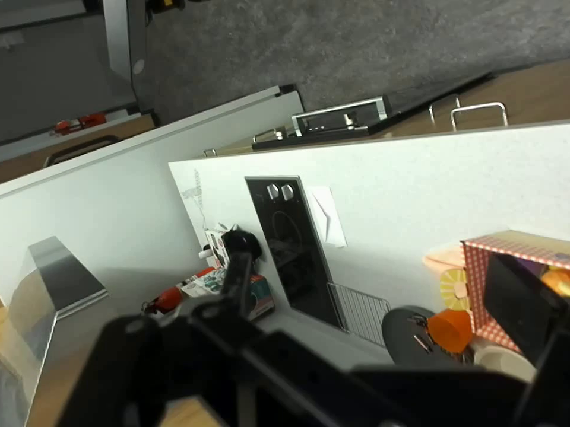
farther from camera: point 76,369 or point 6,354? point 6,354
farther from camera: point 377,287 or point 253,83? point 253,83
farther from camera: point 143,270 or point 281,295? point 143,270
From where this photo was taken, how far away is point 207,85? around 3.05 m
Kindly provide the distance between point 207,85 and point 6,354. around 2.38 m
